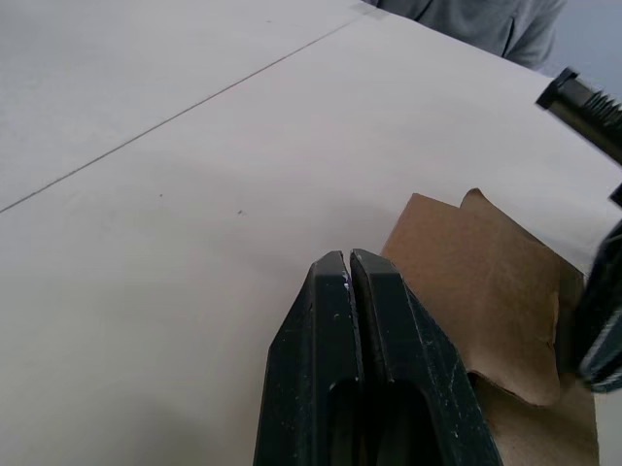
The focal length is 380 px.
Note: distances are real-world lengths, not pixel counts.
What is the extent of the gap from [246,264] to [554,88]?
0.446ft

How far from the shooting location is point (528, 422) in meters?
0.084

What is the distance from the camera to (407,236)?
0.117 metres

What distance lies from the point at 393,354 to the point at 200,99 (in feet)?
0.752

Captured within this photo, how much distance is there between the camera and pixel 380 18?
1.581ft

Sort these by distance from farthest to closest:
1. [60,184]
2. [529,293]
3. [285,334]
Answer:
[60,184], [529,293], [285,334]

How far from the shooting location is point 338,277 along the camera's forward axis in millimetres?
75

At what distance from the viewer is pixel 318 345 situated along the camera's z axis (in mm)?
60

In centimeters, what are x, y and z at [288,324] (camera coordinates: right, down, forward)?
(-0.4, 1.6, 6.8)

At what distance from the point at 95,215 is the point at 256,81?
0.163 metres

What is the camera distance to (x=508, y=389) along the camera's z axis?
8.4 cm

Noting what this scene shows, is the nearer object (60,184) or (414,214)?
(414,214)

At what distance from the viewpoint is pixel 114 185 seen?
0.598 ft

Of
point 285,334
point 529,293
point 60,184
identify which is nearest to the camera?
point 285,334

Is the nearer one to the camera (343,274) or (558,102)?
(343,274)

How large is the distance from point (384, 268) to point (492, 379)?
3.7cm

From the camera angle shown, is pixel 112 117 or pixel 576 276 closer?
pixel 576 276

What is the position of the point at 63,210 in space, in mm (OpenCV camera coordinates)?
(-109, -10, 166)

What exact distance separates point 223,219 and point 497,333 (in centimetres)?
12.9

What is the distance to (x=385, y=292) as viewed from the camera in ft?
0.235

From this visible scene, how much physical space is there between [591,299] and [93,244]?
0.575 ft

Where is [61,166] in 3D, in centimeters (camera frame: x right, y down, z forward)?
(-11.9, -3.1, 18.0)

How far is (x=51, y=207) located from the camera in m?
0.166
